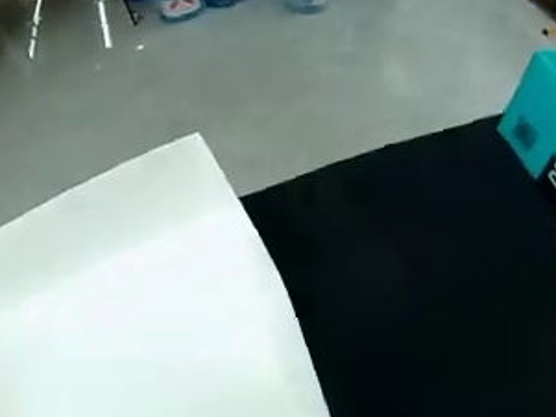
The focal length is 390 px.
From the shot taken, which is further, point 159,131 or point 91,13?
point 91,13

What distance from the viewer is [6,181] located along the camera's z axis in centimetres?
157.0

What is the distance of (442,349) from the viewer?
1.163 ft

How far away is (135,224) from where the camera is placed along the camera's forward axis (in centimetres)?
37.3

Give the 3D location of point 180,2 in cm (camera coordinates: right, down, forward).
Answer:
(-49.9, -119.9, 195.2)

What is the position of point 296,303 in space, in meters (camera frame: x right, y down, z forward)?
(0.019, 0.096, 0.387)

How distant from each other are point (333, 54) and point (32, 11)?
8.805 ft

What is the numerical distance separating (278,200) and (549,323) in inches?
13.91

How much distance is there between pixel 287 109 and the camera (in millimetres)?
1605

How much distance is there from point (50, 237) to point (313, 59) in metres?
1.68

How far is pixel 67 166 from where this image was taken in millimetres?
1556

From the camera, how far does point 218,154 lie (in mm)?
1504

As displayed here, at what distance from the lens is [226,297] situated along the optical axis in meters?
0.39

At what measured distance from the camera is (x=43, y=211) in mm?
299

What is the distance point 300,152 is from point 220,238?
3.610 feet

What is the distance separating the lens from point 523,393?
1.057 ft

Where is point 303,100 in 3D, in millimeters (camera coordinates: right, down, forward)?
(116, -466, 1629)

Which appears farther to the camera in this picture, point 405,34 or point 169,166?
point 405,34

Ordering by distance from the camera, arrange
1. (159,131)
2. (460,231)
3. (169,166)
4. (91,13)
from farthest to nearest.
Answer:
1. (91,13)
2. (159,131)
3. (460,231)
4. (169,166)

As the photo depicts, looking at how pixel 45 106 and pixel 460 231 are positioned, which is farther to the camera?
pixel 45 106

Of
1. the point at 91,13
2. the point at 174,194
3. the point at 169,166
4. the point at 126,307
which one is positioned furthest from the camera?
the point at 91,13

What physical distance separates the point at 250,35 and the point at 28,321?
186.2 cm

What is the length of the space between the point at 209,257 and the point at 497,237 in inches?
13.35
